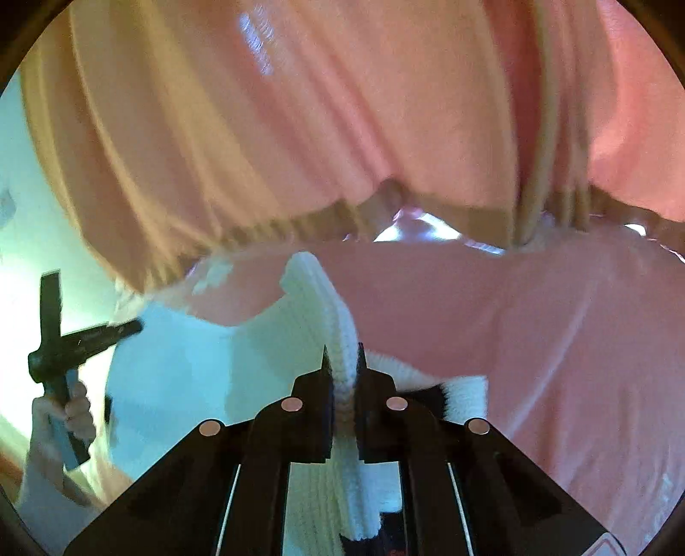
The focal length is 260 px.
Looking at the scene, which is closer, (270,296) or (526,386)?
(526,386)

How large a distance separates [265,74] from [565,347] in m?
0.487

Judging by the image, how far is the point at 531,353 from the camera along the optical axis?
0.216 metres

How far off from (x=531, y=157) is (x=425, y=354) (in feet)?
0.881

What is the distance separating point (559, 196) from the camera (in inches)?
10.75

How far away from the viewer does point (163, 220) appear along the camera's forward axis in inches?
17.80

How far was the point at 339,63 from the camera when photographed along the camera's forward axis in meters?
0.227

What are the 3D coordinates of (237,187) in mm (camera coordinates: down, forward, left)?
(-165, 410, 180)

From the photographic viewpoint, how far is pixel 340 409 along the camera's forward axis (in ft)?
0.306

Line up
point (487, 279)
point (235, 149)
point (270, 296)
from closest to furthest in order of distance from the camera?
point (487, 279), point (235, 149), point (270, 296)

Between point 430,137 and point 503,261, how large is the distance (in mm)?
190

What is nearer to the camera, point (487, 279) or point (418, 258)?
point (487, 279)

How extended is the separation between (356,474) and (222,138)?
43.2cm

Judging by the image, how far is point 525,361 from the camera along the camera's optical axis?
0.214 metres

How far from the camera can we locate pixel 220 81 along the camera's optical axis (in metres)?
0.260

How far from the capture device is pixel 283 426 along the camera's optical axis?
68 mm

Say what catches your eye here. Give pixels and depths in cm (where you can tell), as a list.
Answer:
- bedspread (557,342): 21.0 cm
- sweater (180,385)

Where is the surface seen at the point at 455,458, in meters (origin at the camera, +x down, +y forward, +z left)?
(0.053, 0.063, -0.034)
